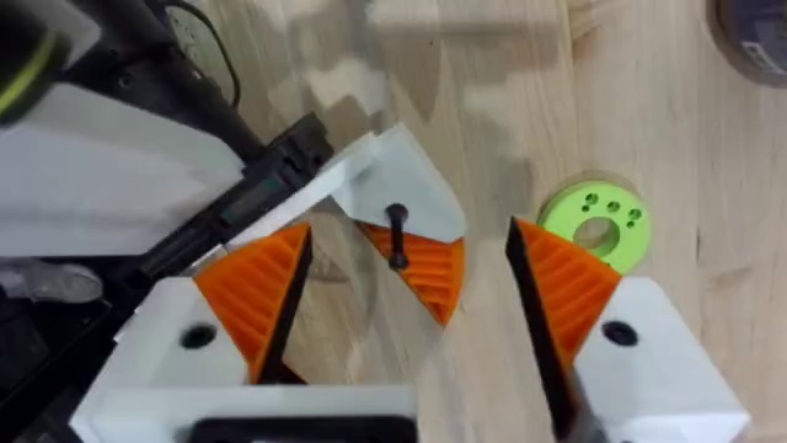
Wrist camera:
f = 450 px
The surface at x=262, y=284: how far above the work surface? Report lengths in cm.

It's 26.5 cm up.

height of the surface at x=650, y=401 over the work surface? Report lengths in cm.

It's 29.9 cm up.

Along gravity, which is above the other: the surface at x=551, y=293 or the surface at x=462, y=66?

The surface at x=551, y=293 is higher.

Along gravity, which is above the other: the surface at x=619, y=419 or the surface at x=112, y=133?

It's the surface at x=619, y=419.

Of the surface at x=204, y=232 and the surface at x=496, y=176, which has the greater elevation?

It's the surface at x=204, y=232.

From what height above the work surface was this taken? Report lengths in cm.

It's 36.4 cm up.

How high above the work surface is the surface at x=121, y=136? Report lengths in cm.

It's 23.1 cm up.

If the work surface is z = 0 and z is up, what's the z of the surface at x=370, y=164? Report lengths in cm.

It's 18.3 cm up.

